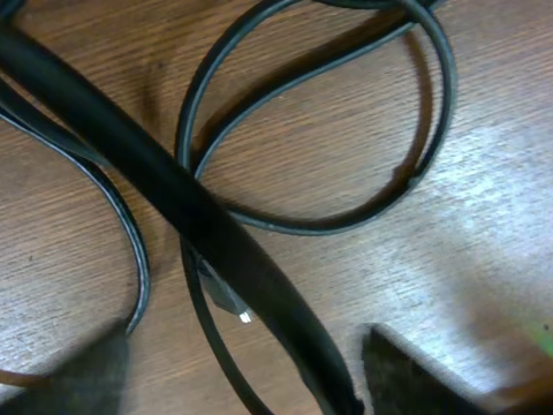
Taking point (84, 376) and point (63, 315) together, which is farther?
point (63, 315)

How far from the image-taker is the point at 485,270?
0.21 m

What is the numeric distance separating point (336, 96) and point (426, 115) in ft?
0.14

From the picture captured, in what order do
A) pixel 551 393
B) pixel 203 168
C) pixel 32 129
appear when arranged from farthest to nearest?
pixel 551 393 > pixel 203 168 > pixel 32 129

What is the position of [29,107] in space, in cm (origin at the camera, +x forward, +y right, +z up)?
(12.5, -8.6, 3.5)

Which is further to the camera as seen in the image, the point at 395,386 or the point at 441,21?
the point at 441,21

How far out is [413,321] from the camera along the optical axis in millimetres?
215

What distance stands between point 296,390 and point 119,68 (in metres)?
0.19

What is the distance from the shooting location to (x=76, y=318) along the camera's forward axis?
0.17 m

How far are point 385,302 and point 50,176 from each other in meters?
0.17

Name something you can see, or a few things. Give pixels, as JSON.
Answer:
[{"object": "cord", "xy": [229, 249]}]

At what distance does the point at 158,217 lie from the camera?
163mm

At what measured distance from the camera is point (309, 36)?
150 millimetres

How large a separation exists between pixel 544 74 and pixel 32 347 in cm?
27.2

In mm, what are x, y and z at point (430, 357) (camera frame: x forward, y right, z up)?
(229, 92, -90)

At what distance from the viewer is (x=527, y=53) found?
173 mm

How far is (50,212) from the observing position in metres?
0.15

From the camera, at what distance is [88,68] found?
136mm
